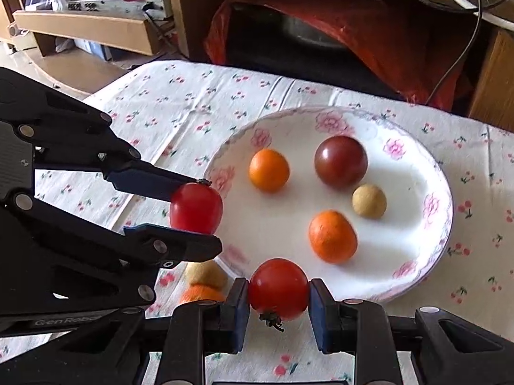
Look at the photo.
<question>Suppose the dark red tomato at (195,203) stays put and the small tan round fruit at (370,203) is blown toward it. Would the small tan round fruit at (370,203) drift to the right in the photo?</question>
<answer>No.</answer>
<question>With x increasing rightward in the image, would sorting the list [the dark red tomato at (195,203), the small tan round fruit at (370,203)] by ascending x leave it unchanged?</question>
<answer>Yes.</answer>
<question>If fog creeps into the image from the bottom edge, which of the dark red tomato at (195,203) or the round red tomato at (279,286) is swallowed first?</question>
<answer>The round red tomato.</answer>
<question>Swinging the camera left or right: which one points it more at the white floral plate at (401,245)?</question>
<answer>Right.</answer>
